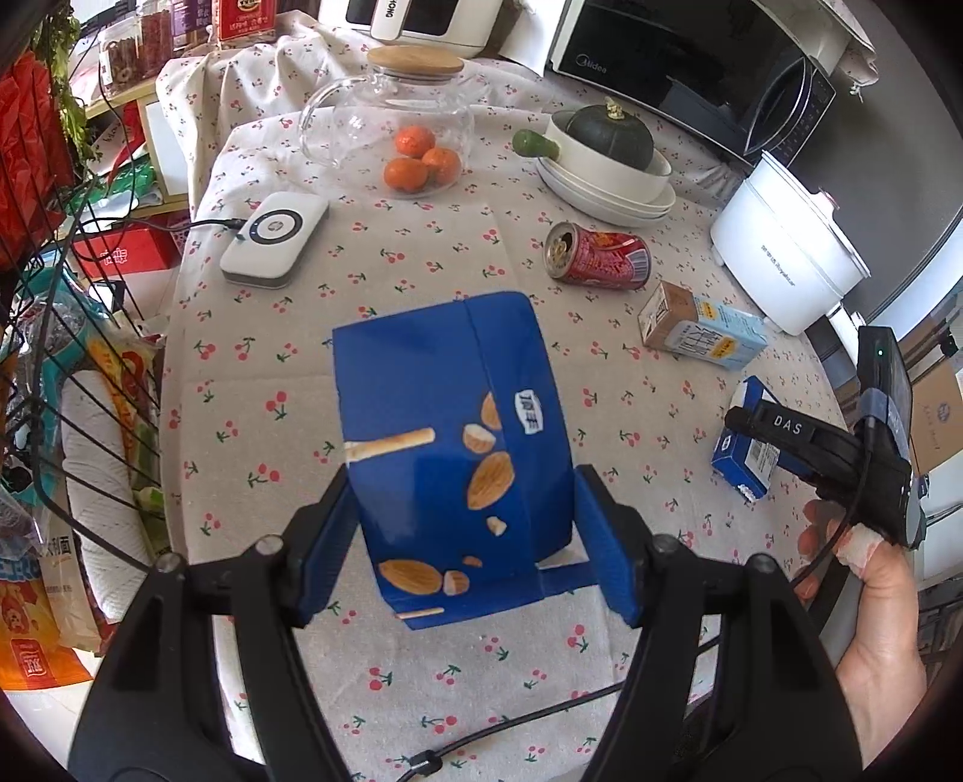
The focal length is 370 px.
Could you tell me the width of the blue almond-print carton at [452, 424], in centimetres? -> Roughly 7 cm.
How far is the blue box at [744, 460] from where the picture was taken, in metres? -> 0.22 m, roughly.
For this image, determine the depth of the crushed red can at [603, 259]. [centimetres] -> It's about 28 cm away.
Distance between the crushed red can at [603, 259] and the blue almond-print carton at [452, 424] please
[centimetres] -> approx 24 cm
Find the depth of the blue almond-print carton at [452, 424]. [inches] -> The blue almond-print carton at [452, 424] sits about 4 in away.
